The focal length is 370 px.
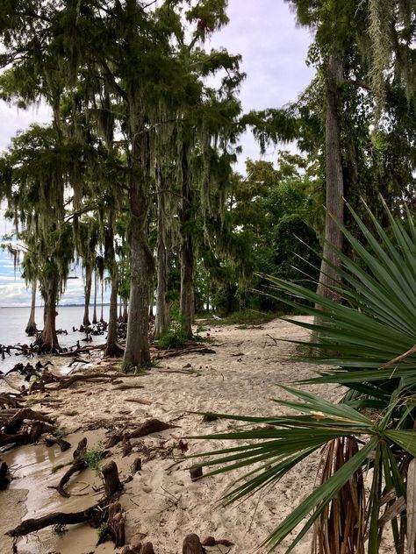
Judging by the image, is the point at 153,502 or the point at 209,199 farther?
the point at 209,199

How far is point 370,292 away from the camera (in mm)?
1663

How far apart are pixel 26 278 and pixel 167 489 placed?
68.7 feet

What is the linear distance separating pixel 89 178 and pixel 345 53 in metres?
6.68

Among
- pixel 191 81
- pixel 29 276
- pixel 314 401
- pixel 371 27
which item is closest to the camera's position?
pixel 314 401

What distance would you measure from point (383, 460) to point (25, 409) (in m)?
5.83

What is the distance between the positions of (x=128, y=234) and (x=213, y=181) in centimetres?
266

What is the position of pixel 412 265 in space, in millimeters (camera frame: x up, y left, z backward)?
(52, -892, -1611)

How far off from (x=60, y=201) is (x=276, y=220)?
20.3 meters

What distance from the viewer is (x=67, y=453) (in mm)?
4762

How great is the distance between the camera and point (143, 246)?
926 centimetres

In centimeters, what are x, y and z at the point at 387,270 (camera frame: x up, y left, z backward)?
(3, -80, -166)

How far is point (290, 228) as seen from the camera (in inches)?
917

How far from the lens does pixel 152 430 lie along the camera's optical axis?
15.9 feet

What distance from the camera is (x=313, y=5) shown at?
7930mm

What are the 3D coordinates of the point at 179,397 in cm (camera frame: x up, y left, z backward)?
(-211, 50, -648)

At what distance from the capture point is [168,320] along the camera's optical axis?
14.5 meters

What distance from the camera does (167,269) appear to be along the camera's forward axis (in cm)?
1496

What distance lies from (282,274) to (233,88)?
13037mm

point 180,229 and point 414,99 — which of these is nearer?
point 414,99

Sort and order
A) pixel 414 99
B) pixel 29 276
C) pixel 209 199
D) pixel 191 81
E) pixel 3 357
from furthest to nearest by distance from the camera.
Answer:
pixel 29 276, pixel 3 357, pixel 209 199, pixel 191 81, pixel 414 99

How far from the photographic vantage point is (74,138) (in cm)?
925

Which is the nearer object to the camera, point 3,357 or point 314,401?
point 314,401
